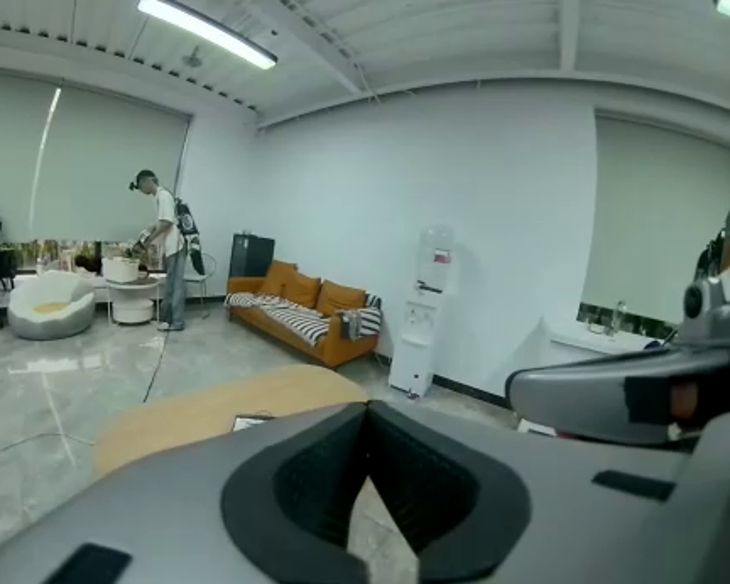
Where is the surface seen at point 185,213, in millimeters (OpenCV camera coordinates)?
(-1753, -757, 2128)

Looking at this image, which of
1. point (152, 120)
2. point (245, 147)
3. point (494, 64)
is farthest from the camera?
point (245, 147)

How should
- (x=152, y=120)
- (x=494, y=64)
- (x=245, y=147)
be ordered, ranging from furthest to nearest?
(x=245, y=147)
(x=152, y=120)
(x=494, y=64)

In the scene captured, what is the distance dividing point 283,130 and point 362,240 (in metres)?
2.141

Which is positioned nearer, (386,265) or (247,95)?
(386,265)

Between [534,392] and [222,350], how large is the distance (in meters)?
2.504

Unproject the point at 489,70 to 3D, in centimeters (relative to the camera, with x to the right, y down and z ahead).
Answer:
(102.5, -183.0, 156.7)

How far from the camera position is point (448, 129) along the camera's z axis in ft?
6.480

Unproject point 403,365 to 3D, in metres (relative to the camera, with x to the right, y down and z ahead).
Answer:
(0.296, 0.577, 1.946)

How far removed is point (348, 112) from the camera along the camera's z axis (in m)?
2.524

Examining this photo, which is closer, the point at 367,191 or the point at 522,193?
the point at 522,193

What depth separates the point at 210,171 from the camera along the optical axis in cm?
291.9

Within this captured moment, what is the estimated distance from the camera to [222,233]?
3.252 meters

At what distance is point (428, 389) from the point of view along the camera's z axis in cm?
205.7

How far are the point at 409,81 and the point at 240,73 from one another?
190.4 cm

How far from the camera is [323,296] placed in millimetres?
2551

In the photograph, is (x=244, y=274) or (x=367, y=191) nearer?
(x=367, y=191)

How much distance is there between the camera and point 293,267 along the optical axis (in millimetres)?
2949

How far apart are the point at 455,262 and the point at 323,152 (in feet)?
6.479

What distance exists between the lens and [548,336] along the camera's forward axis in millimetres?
1293

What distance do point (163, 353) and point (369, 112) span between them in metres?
3.063

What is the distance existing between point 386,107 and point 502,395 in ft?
9.623

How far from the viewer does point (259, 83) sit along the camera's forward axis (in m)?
2.389
